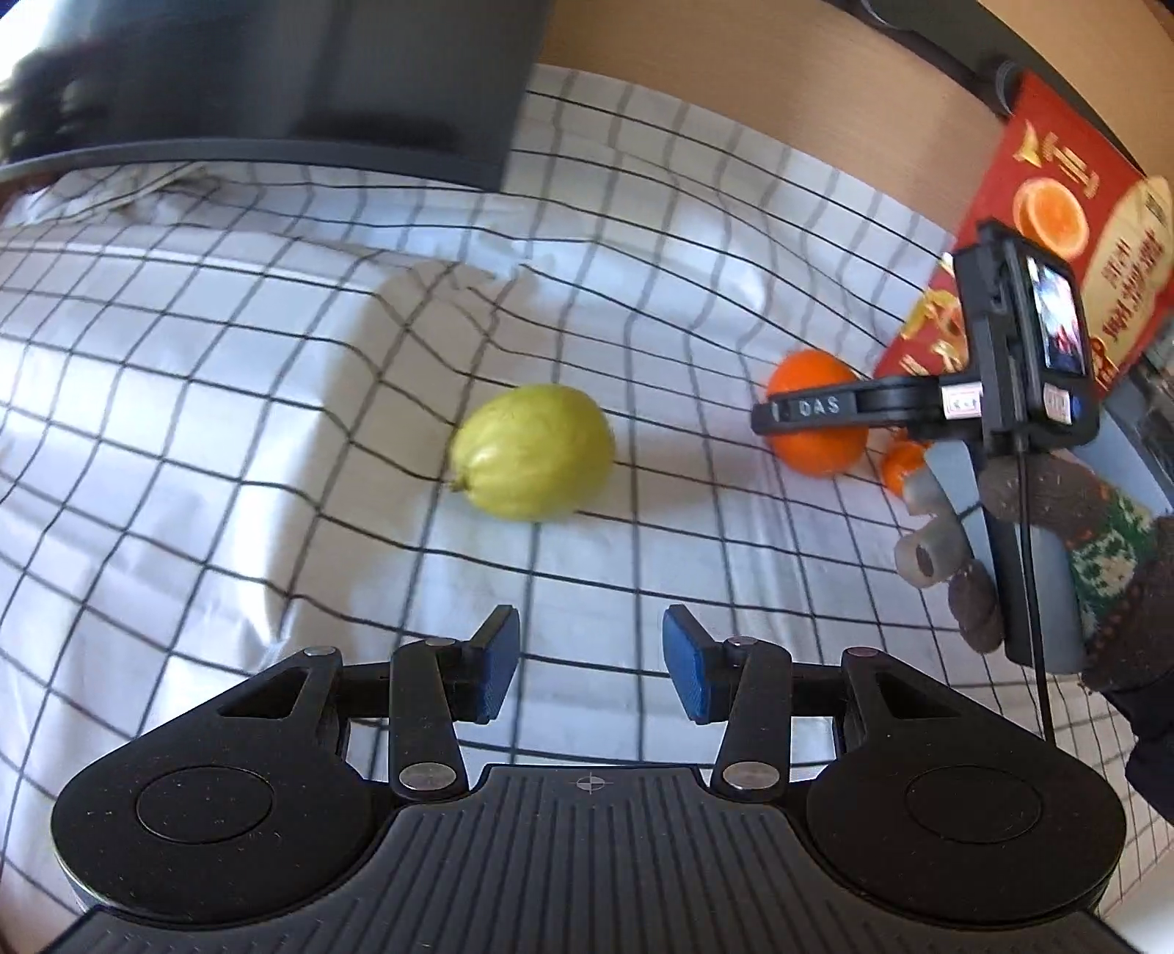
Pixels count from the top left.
<question>Which word wrongly describes where the dark monitor is relative to the yellow-green fruit seen at column 533, row 452, left or right?</question>
<answer>Right</answer>
<question>To shove the dark monitor toward the middle of the image, which side of it do you press on, right or left?</question>
<answer>Left</answer>
